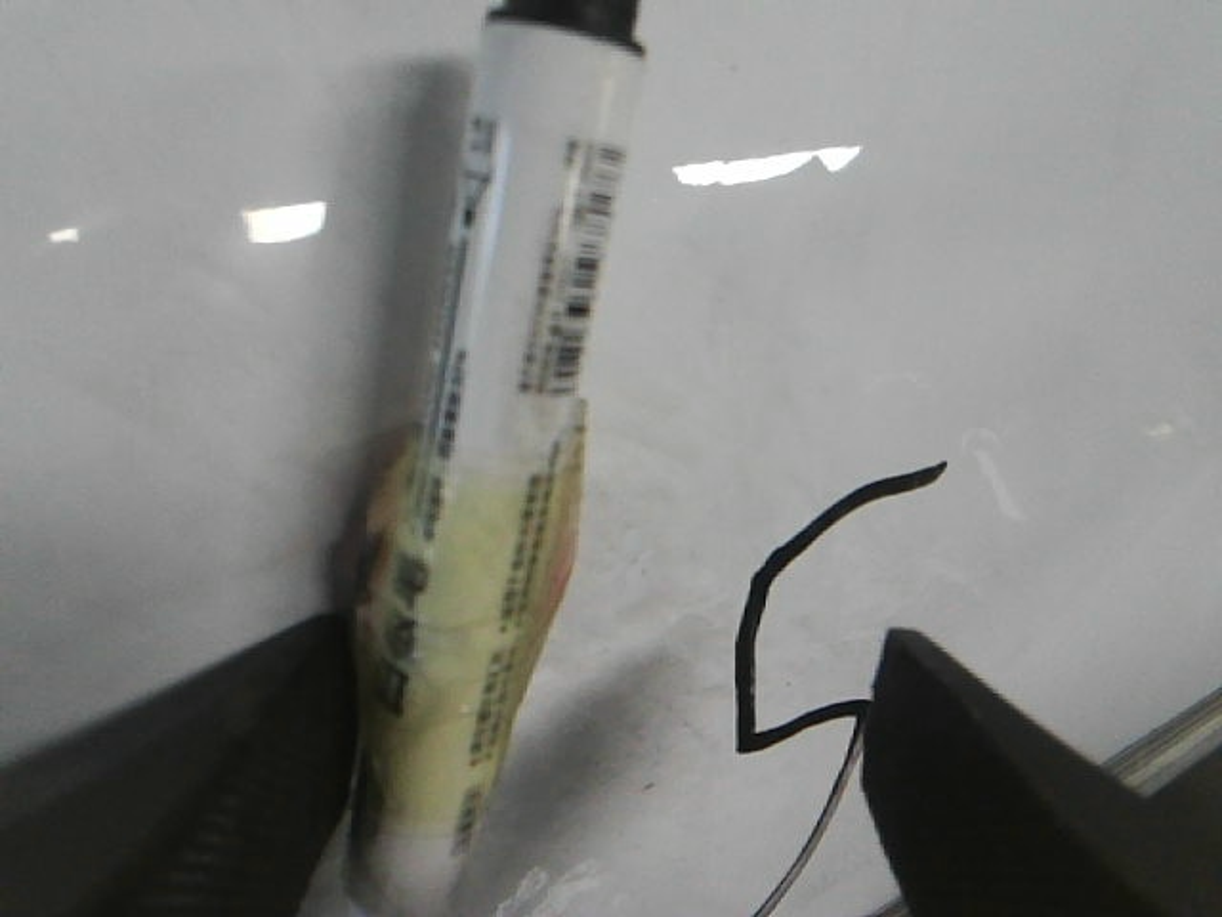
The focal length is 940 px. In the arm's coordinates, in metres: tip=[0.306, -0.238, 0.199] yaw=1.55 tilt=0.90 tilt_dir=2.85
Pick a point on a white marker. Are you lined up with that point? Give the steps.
White marker: at (535, 285)
Where the gripper would land if it went straight down: (563, 714)
Gap right in the picture ≈ -0.025 m
Gap up in the picture ≈ 0.021 m
Picture right, in the arm's axes = (cos(yaw), sin(yaw)) = (cos(1.55), sin(1.55)) = (0.021, 1.000)
Picture up, in the arm's axes = (-sin(yaw), cos(yaw)) = (-1.000, 0.021)
Move = gap right × picture right + gap up × picture up = -0.025 × (0.021, 1.000) + 0.021 × (-1.000, 0.021) = (-0.022, -0.025) m
Target = tip + move = (0.306, -0.238) + (-0.022, -0.025) = (0.284, -0.263) m
Length of the move = √((-0.022)² + (-0.025)²) = 0.033 m
Lined up (within 0.02 m)? 0.033 ≥ 0.02, so no
